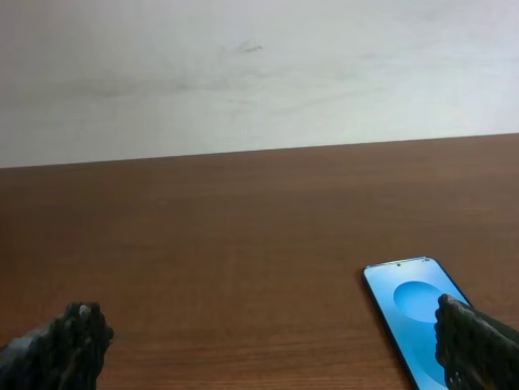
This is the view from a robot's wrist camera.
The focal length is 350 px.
Operator: What lateral correction lines the TCP up with the phone (millimetres)?
Robot: 125 mm to the right
Operator: How far ahead, along the approach direction, is the phone from the gripper fingers (millimetres)?
Robot: 185 mm
